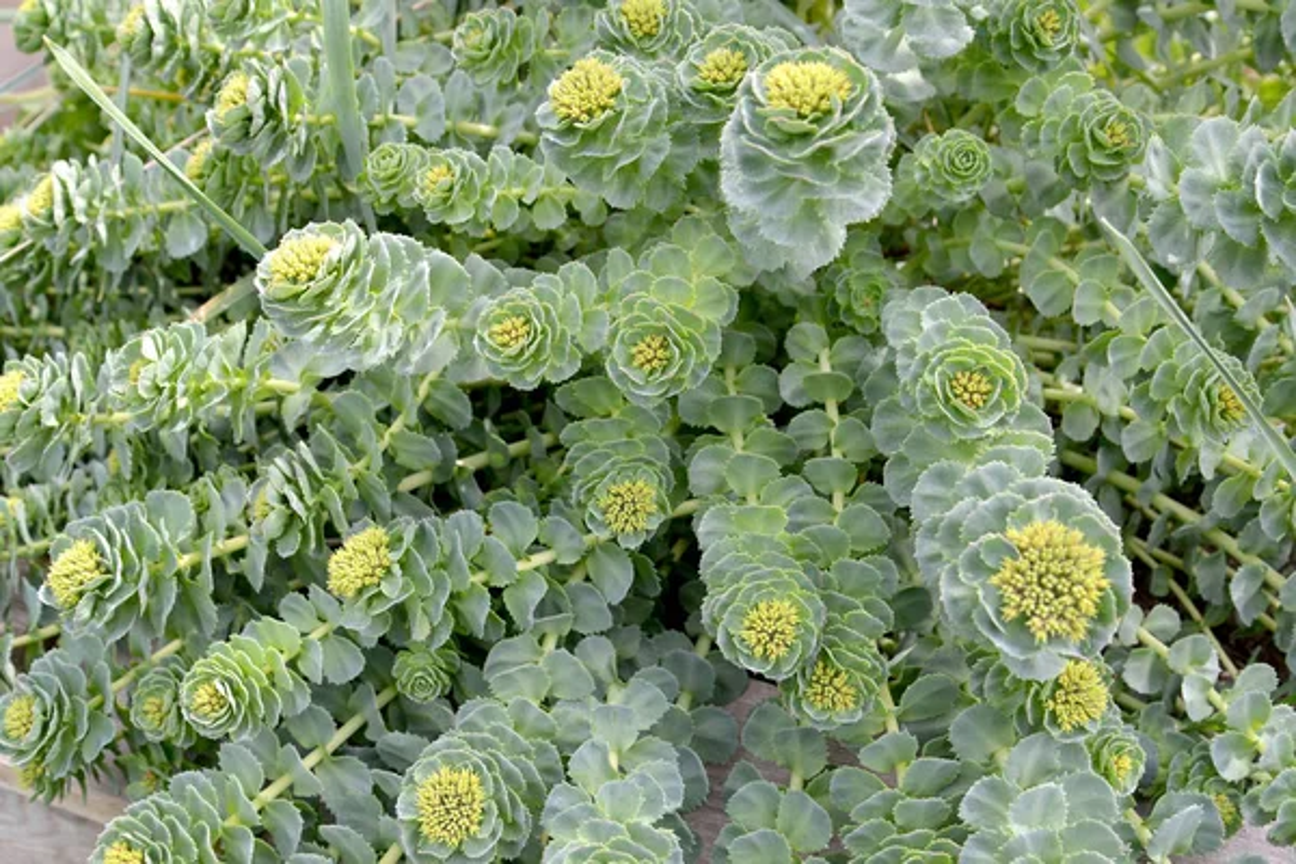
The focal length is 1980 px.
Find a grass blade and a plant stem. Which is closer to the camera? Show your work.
Grass blade: pixel (154, 150), depth ~ 63.2 cm
Plant stem: pixel (1176, 513), depth ~ 69.7 cm
Comparison: 63.2 < 69.7
Answer: grass blade
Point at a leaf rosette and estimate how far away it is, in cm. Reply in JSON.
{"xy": [804, 158], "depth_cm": 57.1}
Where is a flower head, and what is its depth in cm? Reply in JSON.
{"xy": [1053, 579], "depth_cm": 52.7}
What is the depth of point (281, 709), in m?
0.617
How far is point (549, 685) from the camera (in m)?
0.622
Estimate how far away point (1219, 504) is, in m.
0.665
